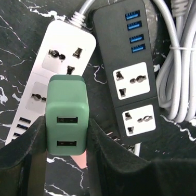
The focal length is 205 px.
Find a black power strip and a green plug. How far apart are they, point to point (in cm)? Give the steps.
Black power strip: at (128, 48), depth ~ 19.5 cm
Green plug: at (67, 92), depth ~ 12.7 cm
Offset in the image plane ~ 7.2 cm
Depth offset = 19.5 - 12.7 = 6.8 cm
Distance = sqrt(offset in the image plane**2 + depth offset**2) = sqrt(7.2**2 + 6.8**2) = 9.9 cm
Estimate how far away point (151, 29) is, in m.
0.218
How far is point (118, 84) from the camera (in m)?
0.210
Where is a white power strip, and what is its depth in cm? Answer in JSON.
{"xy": [64, 56], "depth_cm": 19.8}
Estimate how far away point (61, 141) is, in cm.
9.8
